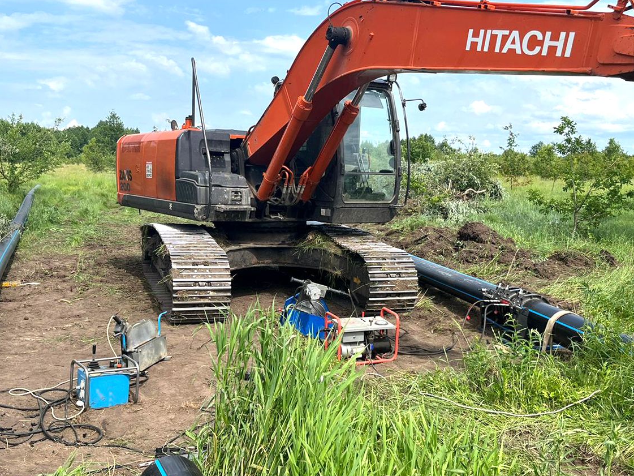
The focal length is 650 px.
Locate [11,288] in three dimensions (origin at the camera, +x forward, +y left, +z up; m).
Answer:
(8.62, 4.10, -0.68)

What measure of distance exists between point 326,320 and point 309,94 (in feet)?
7.34

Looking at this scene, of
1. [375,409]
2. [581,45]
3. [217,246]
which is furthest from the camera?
[217,246]

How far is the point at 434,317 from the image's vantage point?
24.7 ft

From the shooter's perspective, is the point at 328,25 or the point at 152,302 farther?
the point at 152,302

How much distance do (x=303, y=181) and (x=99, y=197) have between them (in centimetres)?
1485

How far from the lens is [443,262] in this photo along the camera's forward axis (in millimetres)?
10155

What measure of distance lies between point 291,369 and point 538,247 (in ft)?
26.8

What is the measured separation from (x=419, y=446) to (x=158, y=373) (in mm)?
3103

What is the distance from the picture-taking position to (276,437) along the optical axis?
3.05 meters

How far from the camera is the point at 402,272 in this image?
7.48 m

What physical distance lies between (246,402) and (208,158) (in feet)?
15.1

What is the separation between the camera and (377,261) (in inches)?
293

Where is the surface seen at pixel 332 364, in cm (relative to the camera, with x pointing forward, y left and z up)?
(370, -9, -73)

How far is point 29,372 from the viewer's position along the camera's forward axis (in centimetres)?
552

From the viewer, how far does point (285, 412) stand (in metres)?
3.14

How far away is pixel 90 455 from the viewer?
13.0 feet

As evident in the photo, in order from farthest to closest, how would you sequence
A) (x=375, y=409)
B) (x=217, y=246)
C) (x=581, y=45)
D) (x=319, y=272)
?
(x=319, y=272)
(x=217, y=246)
(x=581, y=45)
(x=375, y=409)

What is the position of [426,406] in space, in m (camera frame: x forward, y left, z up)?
(4.30, -0.73, -1.13)

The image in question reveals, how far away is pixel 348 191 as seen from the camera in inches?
300

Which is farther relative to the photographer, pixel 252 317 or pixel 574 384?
pixel 574 384

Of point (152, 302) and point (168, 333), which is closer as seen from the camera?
point (168, 333)

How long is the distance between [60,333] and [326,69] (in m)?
3.81
